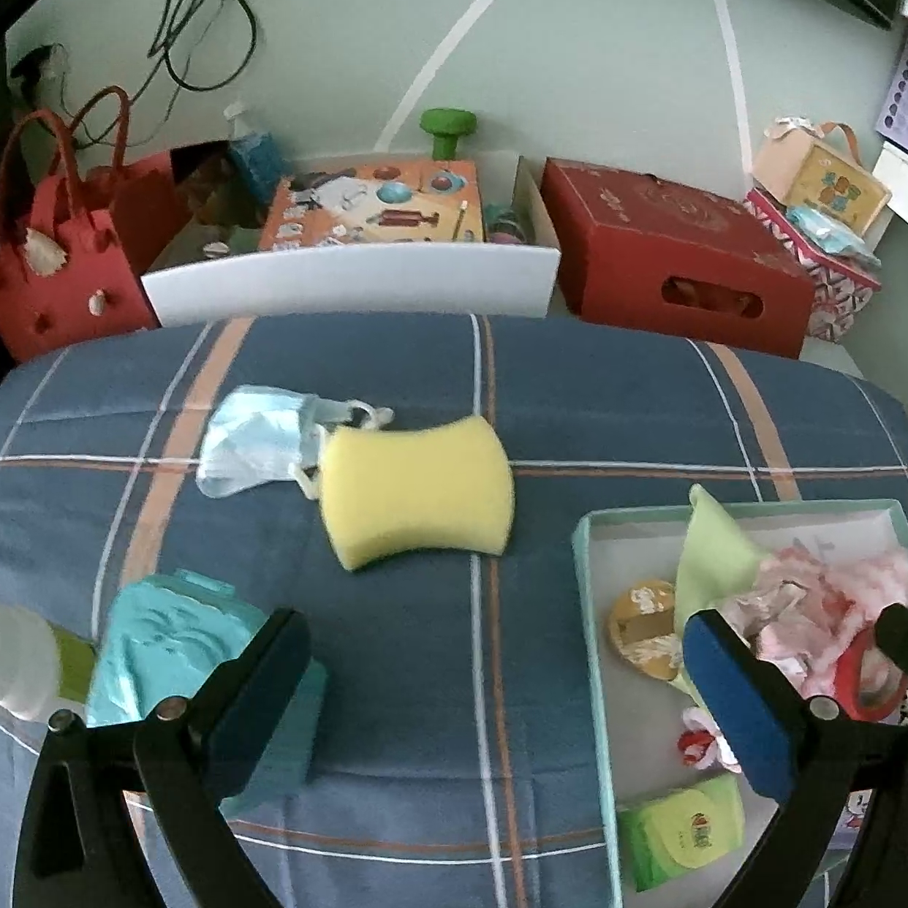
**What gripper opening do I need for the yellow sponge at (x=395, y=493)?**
~6 centimeters

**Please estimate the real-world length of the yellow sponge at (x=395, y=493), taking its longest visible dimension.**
~10 centimeters

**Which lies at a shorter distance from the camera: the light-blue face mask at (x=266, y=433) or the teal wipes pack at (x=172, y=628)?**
the teal wipes pack

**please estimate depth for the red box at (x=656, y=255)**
~40 centimeters

